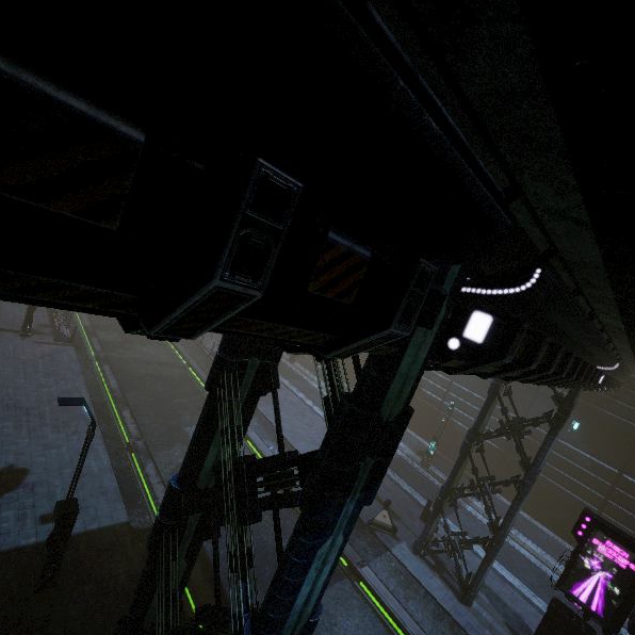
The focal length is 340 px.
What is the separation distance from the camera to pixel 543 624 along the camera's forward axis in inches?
516

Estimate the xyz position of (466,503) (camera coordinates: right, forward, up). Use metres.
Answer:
(9.94, 22.67, -12.39)

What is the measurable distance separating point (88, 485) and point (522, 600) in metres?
19.7

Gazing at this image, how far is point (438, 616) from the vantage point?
13.8m

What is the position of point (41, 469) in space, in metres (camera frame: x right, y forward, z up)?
(-10.35, 13.11, -5.69)

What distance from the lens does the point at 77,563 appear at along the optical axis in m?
10.5

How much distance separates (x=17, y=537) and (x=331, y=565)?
11.7 meters

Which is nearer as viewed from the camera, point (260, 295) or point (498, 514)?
point (260, 295)

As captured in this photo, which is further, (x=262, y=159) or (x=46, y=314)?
(x=46, y=314)

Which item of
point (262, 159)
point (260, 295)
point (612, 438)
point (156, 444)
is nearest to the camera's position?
point (262, 159)

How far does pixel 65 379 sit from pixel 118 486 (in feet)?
26.9

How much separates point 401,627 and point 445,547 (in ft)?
12.3

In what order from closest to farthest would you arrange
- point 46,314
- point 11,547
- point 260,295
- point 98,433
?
1. point 260,295
2. point 11,547
3. point 98,433
4. point 46,314

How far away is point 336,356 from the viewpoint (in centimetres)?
274

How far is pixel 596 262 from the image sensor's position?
12.4 ft

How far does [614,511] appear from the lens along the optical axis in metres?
21.2

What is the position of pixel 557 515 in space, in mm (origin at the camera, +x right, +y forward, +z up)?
(16573, 23288, -13603)

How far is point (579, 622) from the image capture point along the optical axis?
12.6m

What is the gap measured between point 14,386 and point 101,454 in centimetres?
640

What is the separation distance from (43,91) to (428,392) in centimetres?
3279

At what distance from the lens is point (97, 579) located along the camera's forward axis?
10.3 metres

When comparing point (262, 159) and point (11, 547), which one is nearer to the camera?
point (262, 159)

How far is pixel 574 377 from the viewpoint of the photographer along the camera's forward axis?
8044 millimetres
